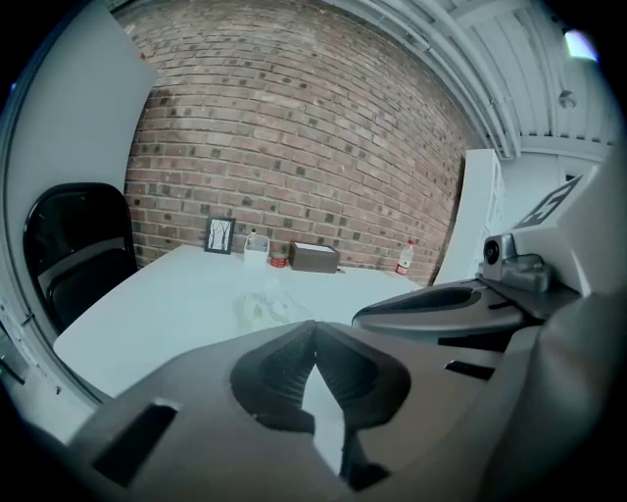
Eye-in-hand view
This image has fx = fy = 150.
Question: Give the depth of the pack at pixel (264, 311) relative to the camera.
Answer: 23.1 cm.

Question: Which is further into the scene, the spot at pixel (324, 319) or the spot at pixel (411, 316)?
Answer: The spot at pixel (324, 319).

Question: Please report the distance between the lens and the spot at pixel (288, 161).
Answer: 56.9 cm.

Question: Who's farther from the camera here, the spot at pixel (336, 314) or the spot at pixel (409, 287)?
Answer: The spot at pixel (409, 287).

Question: Camera-to-spot at pixel (356, 243) range?
Answer: 78.3 cm.

Question: How far is the spot at pixel (324, 319) from the spot at pixel (356, 243)?
Answer: 51.9 cm.

Question: How far into the scene is the spot at pixel (303, 296), counting from the camera?
Answer: 42.9 cm.

